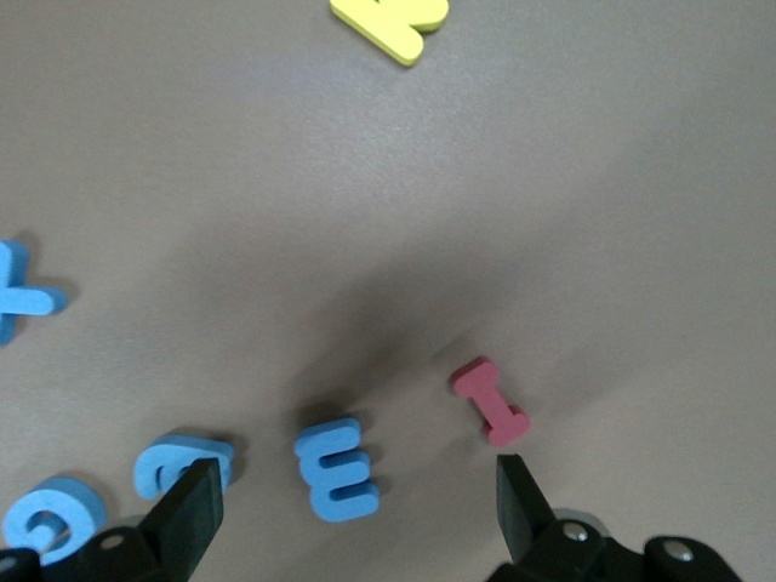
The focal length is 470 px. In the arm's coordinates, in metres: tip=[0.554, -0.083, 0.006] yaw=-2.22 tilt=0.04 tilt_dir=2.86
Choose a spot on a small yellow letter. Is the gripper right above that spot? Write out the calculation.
Small yellow letter: pixel (392, 23)
Going straight down, the gripper lands at: (360, 454)
Gap right in the picture ≈ 0.013 m
Gap up in the picture ≈ 0.144 m
Picture right, in the arm's axes = (cos(yaw), sin(yaw)) = (cos(-2.22), sin(-2.22)) = (-0.605, -0.797)
Picture up, in the arm's axes = (-sin(yaw), cos(yaw)) = (0.797, -0.605)
Move = gap right × picture right + gap up × picture up = 0.013 × (-0.605, -0.797) + 0.144 × (0.797, -0.605) = (0.107, -0.097) m
New position = tip + move = (0.554, -0.083) + (0.107, -0.097) = (0.661, -0.180) m
Length of the move = √(0.107² + (-0.097)²) = 0.144 m
Lined up (within 0.02 m)? 0.144 ≥ 0.02, so no
